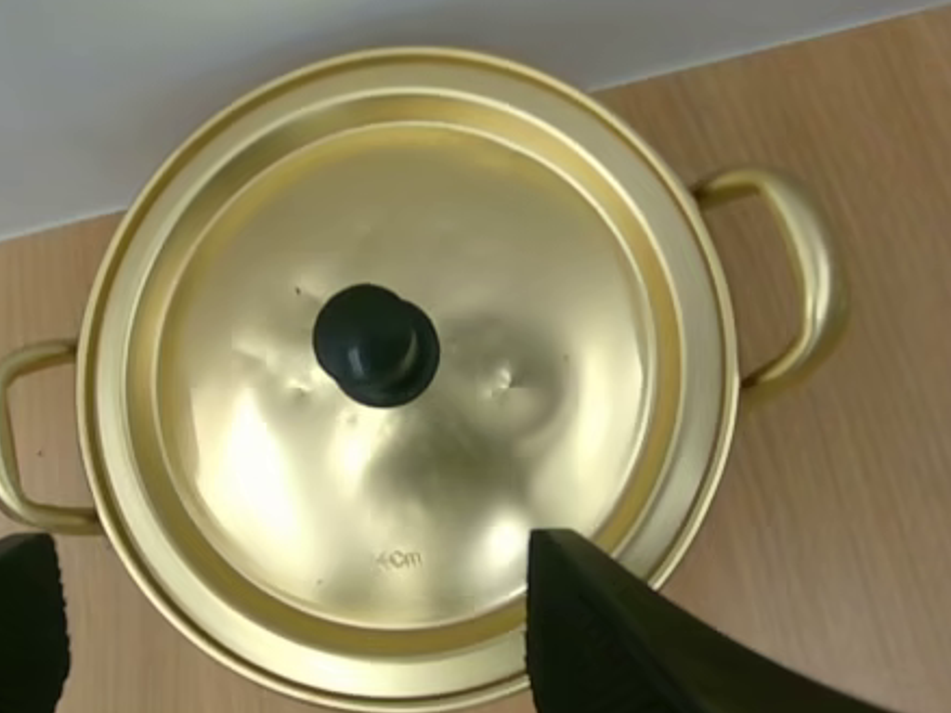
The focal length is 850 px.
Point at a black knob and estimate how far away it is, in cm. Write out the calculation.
Pixel: (373, 341)
Opposite edges: (330, 299), (422, 391)
Apparent size = sqrt((422 - 330)^2 + (391 - 299)^2) = 130 px
Real size ≈ 3.1 cm
Distance from the camera = focal length * real size / apparent size = 850 * 3.1 / 130 = 20.3 cm
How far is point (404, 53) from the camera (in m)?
0.226
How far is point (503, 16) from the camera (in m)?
0.233
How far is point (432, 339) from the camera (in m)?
0.203
